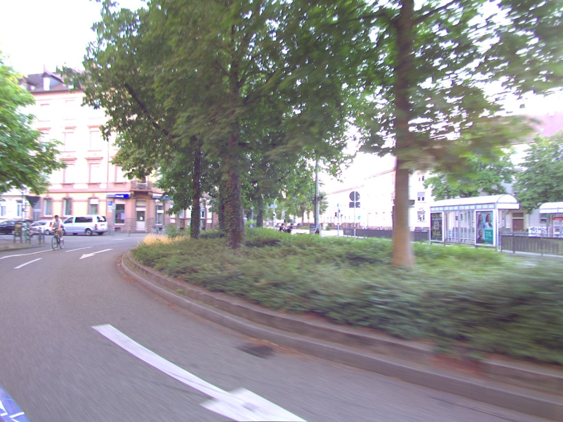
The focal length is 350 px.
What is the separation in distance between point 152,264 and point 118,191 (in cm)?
3189

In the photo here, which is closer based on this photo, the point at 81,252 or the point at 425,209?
the point at 81,252

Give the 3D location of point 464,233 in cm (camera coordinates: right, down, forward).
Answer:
(1027, 124, 2020)

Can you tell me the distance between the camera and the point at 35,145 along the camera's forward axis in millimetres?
17703

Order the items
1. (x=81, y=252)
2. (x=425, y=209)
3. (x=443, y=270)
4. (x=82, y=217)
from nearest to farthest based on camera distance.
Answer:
(x=443, y=270), (x=81, y=252), (x=82, y=217), (x=425, y=209)

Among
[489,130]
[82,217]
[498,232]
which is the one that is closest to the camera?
[489,130]

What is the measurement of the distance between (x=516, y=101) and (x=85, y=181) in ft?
138

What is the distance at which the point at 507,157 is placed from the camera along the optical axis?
5.59 metres

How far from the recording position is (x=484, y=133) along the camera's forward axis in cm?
651

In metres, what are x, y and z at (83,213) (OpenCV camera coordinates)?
(-22.31, 0.26, 38.56)

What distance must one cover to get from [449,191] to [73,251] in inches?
1888

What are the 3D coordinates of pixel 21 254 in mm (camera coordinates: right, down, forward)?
(-11690, 1908, 15307)

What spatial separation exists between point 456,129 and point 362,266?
3.27m

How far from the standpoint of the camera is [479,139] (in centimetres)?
605

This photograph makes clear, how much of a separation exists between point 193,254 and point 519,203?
56.0 ft

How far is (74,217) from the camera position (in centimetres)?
3353

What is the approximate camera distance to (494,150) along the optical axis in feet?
18.7

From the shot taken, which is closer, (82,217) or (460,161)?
(460,161)

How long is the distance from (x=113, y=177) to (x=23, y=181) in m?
18.9

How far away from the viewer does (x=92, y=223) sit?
33216 mm

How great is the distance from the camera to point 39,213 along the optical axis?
39797 mm

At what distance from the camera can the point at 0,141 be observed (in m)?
16.3

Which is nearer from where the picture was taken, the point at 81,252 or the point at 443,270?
the point at 443,270
